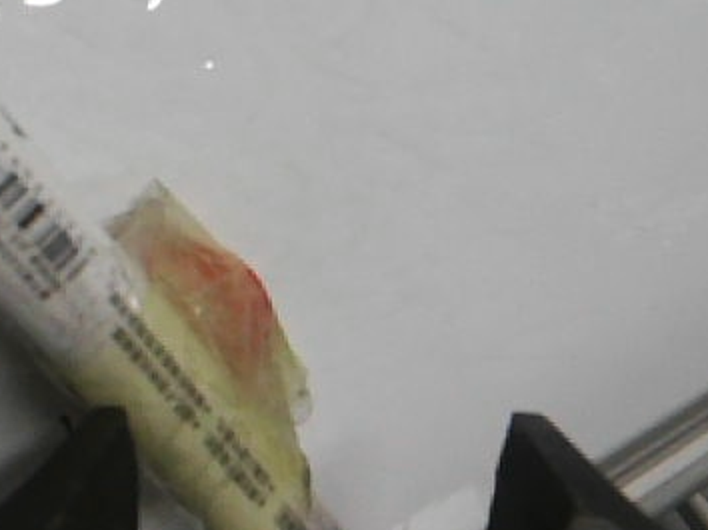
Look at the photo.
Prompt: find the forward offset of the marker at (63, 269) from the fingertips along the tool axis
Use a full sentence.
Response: Projected onto the approach axis, the distance from the fingertips to the marker at (63, 269) comes to 6 mm.

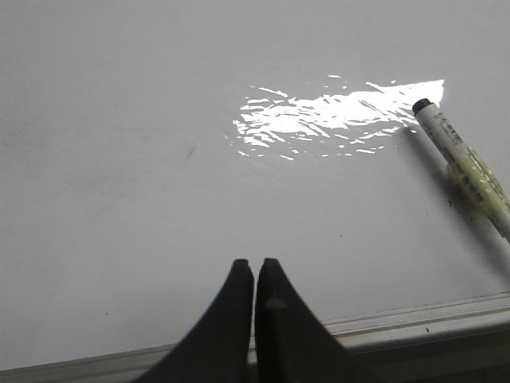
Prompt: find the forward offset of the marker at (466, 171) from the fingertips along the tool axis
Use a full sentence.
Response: Projected onto the approach axis, the distance from the fingertips to the marker at (466, 171) comes to 145 mm.

